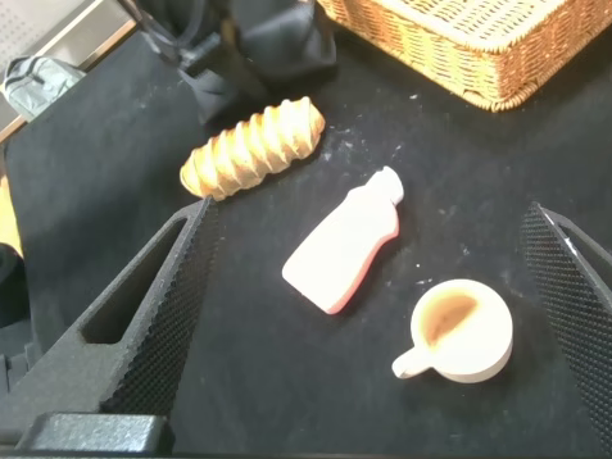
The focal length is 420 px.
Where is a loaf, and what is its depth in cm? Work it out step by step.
Pixel: (252, 146)
Edge pixels: (185, 186), (321, 114)
Apparent span = √((321 − 185)² + (186 − 114)²) = 154 px
True span ≈ 14.4 cm
Depth = focal length × true span / apparent span = 420 × 14.4 / 154 = 39.3 cm
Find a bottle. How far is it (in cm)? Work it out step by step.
Pixel: (341, 244)
Edge pixels: (304, 295), (401, 184)
Apparent span = √((401 − 304)² + (295 − 184)²) = 147 px
True span ≈ 11.1 cm
Depth = focal length × true span / apparent span = 420 × 11.1 / 147 = 31.7 cm
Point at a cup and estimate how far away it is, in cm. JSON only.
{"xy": [459, 330], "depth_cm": 27.1}
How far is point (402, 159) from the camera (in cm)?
35.2
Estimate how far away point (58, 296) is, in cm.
43.5
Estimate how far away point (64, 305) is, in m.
0.425
